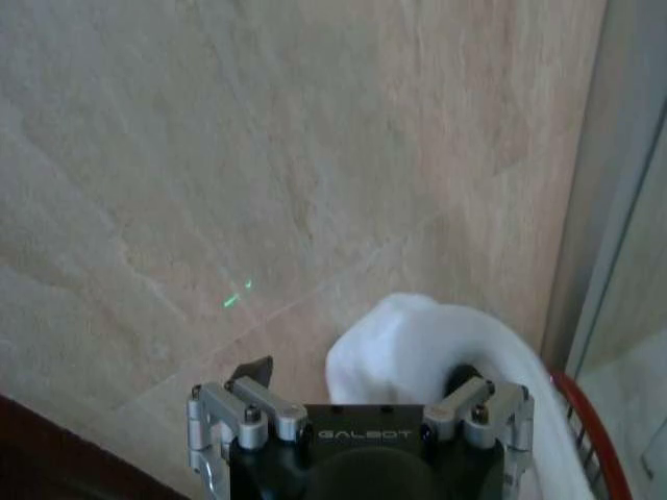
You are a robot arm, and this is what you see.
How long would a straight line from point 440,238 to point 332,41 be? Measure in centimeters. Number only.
19.1

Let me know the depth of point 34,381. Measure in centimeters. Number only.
29.7

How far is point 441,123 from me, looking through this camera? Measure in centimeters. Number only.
28.6

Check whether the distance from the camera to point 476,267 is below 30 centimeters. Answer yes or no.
No

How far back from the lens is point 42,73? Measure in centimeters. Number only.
19.1

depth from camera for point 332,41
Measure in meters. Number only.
0.230

